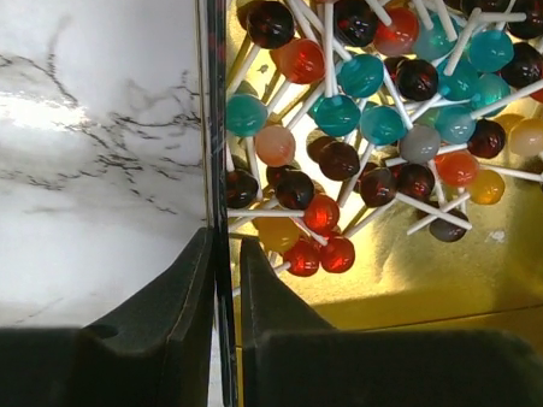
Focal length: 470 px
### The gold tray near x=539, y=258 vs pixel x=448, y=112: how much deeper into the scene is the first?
0.051m more distance.

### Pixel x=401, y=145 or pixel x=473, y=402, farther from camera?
Pixel x=401, y=145 is the farther one.

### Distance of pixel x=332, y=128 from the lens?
It's 0.160m away.

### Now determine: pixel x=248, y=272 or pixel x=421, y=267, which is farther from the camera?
Pixel x=421, y=267, by depth.

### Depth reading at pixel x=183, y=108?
Roughly 0.158m.

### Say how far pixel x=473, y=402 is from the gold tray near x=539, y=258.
Around 0.214m, point to point.

